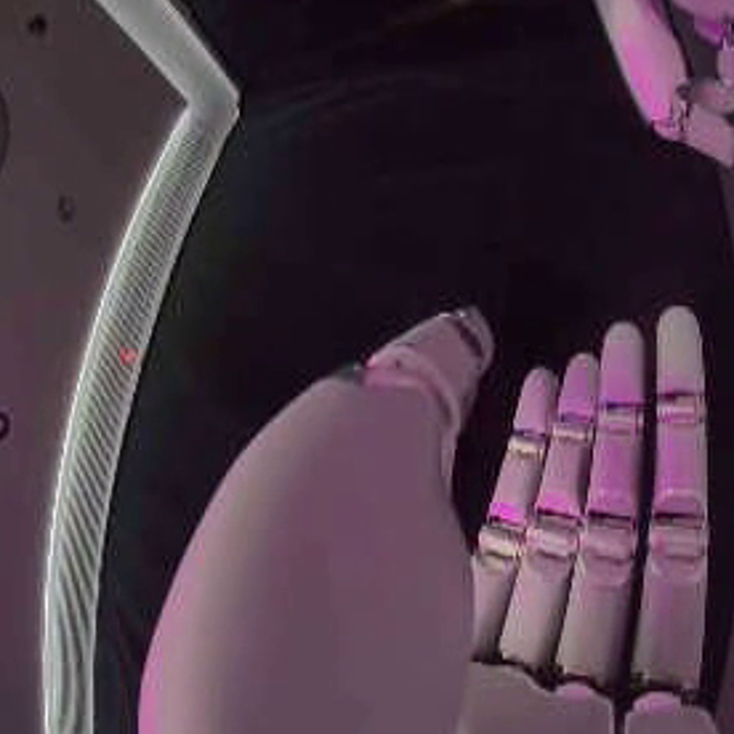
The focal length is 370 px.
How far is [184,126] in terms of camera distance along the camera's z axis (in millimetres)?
1371

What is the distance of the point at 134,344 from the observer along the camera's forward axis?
1.114 m

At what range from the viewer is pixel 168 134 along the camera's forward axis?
4.338 ft

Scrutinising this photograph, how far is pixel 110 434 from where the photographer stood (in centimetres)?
101.1

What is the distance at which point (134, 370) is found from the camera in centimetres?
109.6

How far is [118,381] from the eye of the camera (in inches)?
41.70

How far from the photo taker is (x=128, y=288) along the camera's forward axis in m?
1.139
